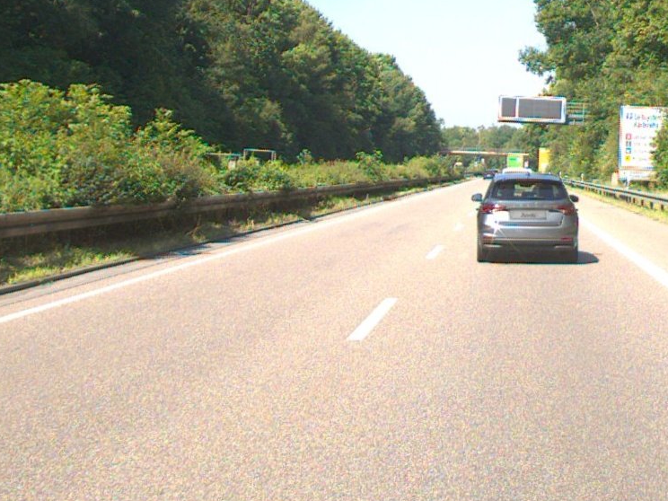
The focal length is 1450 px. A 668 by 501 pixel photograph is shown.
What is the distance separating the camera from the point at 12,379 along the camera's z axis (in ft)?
36.2

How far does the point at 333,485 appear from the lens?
723cm

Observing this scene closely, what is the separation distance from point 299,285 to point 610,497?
1283 centimetres

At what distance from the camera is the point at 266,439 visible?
28.4ft

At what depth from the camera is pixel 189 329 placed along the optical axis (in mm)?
14449

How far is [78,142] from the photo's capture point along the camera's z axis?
2455 cm

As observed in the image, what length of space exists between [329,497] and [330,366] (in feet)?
15.1

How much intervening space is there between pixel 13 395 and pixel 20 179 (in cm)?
1109

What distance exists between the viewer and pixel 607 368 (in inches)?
450

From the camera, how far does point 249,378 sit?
434 inches

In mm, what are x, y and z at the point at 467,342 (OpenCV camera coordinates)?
(1201, 799, 13171)

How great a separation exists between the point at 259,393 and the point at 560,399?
2061 millimetres

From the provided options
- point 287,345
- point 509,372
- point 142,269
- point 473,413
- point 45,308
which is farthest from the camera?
point 142,269

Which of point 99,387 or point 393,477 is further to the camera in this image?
point 99,387

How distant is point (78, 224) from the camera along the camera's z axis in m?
23.0

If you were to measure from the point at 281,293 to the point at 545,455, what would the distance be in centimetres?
1073

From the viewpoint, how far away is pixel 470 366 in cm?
1151

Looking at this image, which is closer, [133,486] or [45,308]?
[133,486]

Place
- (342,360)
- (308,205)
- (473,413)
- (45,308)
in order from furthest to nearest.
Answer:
(308,205), (45,308), (342,360), (473,413)

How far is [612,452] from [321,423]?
1.91 metres

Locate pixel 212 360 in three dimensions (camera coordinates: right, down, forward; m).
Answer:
(-0.97, 0.84, 12.12)

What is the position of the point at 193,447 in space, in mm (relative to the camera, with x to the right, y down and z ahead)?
(-756, 1030, 8271)
